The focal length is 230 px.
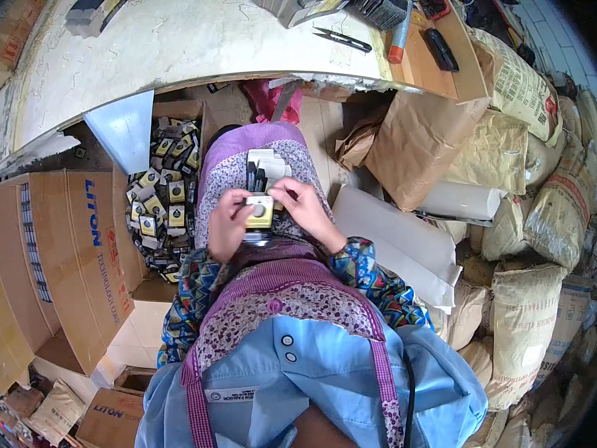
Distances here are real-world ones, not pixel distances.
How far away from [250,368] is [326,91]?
3.492 feet

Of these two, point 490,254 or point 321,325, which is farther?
point 490,254

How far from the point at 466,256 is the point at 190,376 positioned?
1.440 metres

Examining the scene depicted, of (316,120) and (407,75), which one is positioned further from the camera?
(316,120)

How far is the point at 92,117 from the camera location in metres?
0.237

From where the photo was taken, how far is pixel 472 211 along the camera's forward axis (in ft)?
2.576

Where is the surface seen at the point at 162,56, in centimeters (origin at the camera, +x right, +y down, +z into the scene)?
(-20.0, -26.0, 23.5)

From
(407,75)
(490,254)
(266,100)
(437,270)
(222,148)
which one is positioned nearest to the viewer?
(407,75)

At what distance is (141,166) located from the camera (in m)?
0.335

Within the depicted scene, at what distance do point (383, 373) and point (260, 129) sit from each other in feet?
1.610

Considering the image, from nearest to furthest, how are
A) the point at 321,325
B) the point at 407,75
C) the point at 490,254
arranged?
1. the point at 321,325
2. the point at 407,75
3. the point at 490,254

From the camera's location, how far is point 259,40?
0.872ft

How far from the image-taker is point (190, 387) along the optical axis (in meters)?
0.161

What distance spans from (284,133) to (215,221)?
0.270 m

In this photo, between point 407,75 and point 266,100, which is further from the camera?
point 266,100

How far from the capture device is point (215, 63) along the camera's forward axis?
0.860 ft

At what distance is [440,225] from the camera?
3.536 feet

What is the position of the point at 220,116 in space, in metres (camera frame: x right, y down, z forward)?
(-0.328, -0.466, 0.876)

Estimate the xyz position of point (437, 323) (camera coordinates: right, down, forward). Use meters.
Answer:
(0.488, 0.336, 0.631)

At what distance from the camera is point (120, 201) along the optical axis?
0.532 m

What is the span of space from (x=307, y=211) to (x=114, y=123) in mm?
369

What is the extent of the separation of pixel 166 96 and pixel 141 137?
0.668m

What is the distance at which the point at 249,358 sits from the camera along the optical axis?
18.1 centimetres
